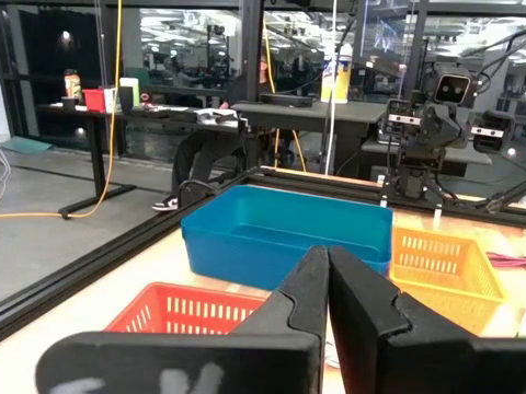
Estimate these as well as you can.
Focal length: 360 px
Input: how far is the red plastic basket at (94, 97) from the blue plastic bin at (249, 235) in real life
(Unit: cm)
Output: 206.1
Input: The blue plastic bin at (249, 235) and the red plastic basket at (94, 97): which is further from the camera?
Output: red plastic basket
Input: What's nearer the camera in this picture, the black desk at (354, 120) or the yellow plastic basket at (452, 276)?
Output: yellow plastic basket
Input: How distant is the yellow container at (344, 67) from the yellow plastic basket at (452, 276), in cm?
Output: 101.3
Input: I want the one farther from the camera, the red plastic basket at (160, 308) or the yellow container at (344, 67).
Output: yellow container
